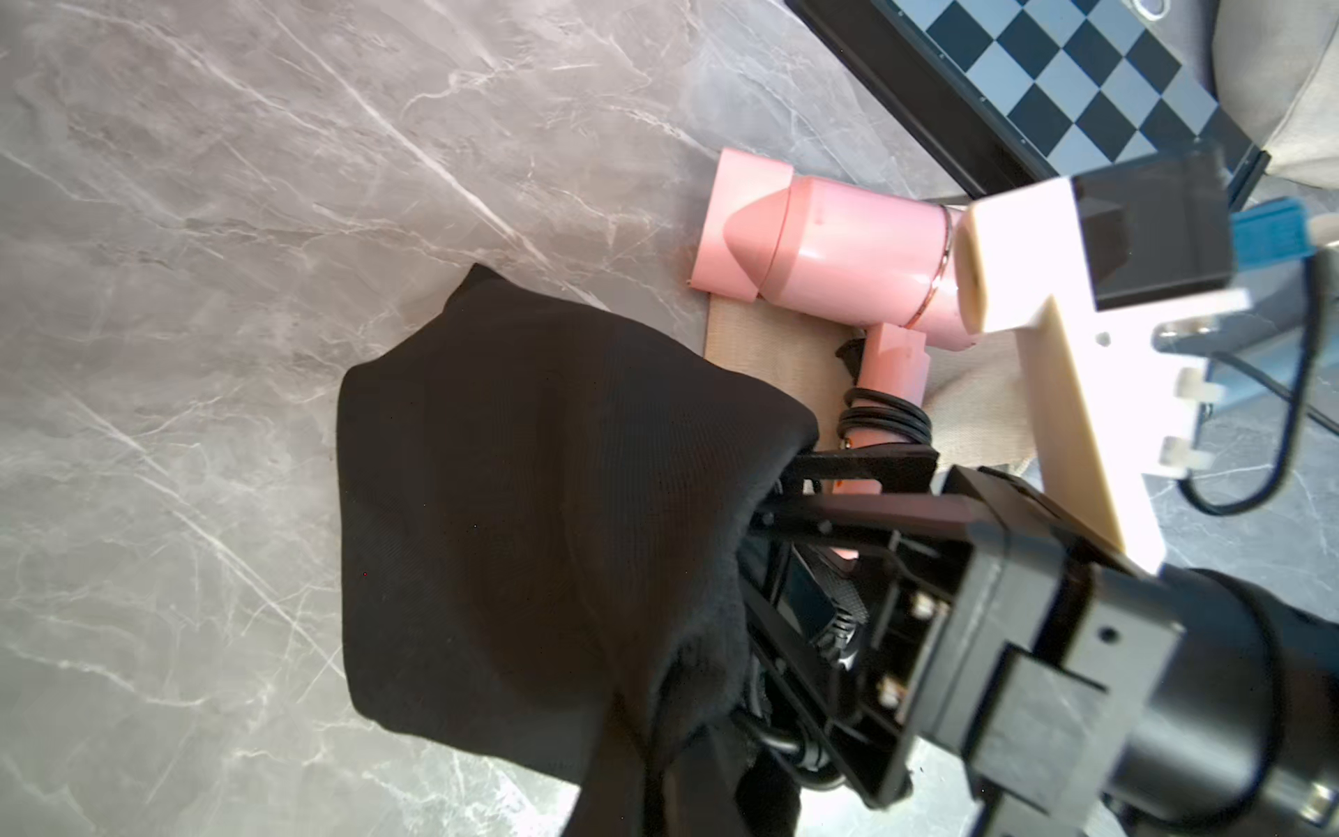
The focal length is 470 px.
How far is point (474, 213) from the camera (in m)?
0.269
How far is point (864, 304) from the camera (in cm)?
24.5
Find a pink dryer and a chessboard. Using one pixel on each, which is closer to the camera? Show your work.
Pink dryer: at (832, 269), depth ≈ 23.6 cm
Chessboard: at (1052, 93), depth ≈ 30.2 cm
Comparison: 23.6 < 30.2
Answer: pink dryer
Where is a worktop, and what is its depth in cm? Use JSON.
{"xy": [217, 217], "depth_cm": 24.6}
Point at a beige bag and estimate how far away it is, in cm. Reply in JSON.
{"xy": [768, 347], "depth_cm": 28.4}
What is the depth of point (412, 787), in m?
0.226
